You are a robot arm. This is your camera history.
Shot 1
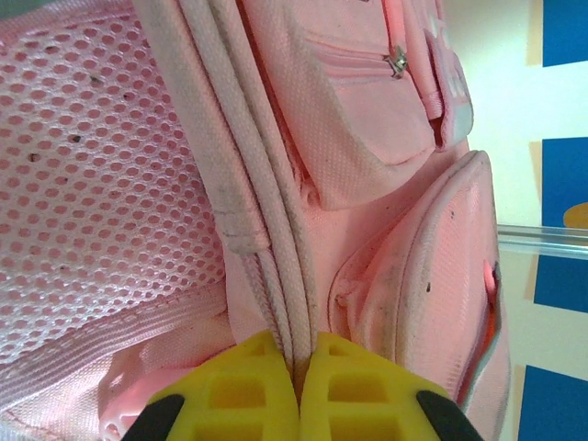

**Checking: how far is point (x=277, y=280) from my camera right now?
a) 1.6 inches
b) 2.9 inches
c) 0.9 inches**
b)

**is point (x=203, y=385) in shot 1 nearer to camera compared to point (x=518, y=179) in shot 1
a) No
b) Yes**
b)

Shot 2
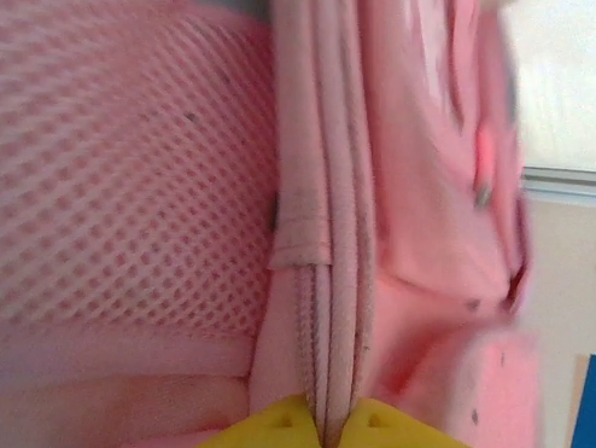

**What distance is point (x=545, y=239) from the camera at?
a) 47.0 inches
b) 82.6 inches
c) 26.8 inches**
c)

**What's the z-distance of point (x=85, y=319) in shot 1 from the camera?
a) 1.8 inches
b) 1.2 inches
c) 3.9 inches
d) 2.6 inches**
c)

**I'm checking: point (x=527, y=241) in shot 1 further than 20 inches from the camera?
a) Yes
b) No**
a)

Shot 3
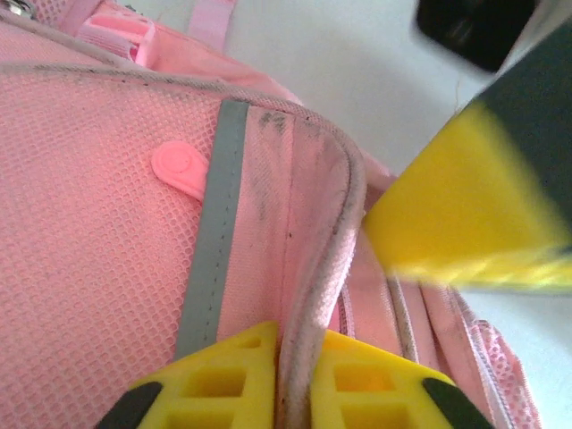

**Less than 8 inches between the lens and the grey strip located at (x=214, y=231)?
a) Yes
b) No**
a)

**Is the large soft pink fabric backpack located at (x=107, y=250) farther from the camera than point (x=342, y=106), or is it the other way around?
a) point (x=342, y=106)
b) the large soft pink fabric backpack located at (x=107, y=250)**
a)

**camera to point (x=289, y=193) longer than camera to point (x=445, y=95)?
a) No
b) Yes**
a)

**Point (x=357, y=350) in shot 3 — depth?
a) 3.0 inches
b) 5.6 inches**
a)

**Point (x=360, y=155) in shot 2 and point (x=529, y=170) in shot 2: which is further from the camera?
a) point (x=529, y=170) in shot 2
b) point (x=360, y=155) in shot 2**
a)

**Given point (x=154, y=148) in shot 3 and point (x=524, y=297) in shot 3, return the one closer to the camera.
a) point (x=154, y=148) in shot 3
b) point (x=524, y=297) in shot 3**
a)

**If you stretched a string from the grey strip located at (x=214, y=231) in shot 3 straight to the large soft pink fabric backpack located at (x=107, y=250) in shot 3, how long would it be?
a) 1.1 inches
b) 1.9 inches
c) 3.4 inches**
a)

